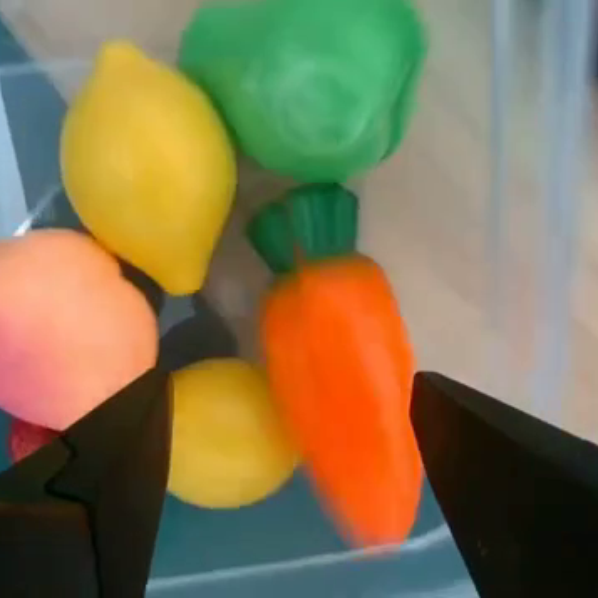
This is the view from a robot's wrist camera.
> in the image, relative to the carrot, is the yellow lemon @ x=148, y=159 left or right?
left
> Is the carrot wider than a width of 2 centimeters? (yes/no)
yes
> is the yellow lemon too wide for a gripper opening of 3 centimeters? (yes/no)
yes
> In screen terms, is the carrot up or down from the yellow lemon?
down
